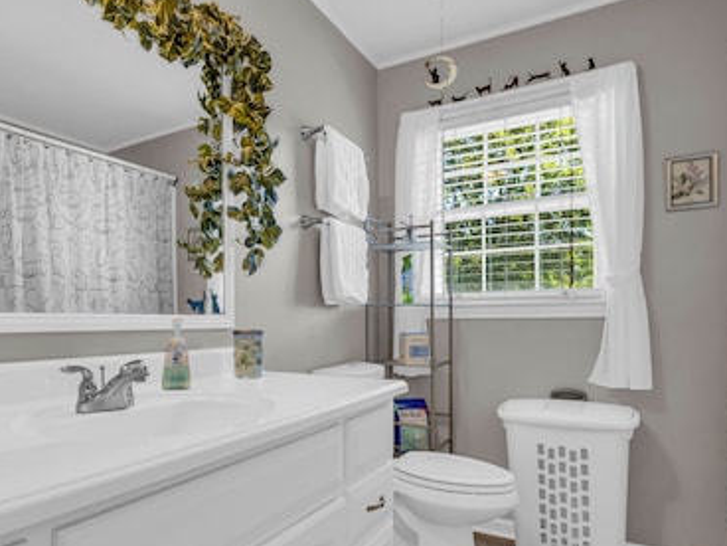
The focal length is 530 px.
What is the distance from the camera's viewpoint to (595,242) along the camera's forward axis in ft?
8.86

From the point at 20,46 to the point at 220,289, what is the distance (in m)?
0.88

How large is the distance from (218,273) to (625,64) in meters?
2.09

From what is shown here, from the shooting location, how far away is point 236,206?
1817mm

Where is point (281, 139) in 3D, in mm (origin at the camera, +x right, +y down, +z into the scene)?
(-349, -535, 2179)

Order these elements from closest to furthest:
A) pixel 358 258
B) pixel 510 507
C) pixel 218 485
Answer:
pixel 218 485 < pixel 510 507 < pixel 358 258

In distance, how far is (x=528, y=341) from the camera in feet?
9.15

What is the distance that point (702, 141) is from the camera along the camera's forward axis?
8.56ft

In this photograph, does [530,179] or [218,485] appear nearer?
[218,485]

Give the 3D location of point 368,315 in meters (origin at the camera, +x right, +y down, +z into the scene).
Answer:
(0.01, 0.24, 2.96)

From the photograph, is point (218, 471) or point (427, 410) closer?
point (218, 471)

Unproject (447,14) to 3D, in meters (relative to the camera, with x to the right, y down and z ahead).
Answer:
(0.37, -1.22, 2.78)

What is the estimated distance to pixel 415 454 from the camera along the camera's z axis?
2314 mm

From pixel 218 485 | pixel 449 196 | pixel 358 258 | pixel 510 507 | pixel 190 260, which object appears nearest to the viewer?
pixel 218 485

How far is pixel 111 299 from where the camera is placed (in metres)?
1.29

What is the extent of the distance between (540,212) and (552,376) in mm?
809

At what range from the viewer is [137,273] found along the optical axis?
4.55 ft

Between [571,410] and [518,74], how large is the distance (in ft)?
5.43

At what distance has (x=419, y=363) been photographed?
2.74m

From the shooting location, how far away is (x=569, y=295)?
2735 millimetres

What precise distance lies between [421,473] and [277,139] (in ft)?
4.64

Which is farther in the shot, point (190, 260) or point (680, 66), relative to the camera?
point (680, 66)

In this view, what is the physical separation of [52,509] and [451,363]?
2.43m
